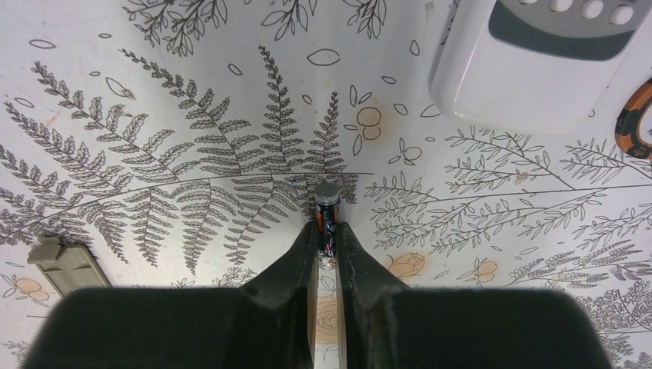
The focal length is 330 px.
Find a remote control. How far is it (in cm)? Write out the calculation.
Location: (535, 51)
Endpoints: (437, 66), (618, 66)
Size in pixels = 618 − 437 = 181 px
Actual size ≈ 5.5 cm
Depth = focal length × actual size ÷ size in pixels = 330 × 5.5 ÷ 181 = 10.0 cm
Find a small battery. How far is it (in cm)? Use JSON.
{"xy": [327, 194], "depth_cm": 13.8}
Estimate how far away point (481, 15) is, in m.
0.093
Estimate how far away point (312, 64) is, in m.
0.111
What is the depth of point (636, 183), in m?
0.149
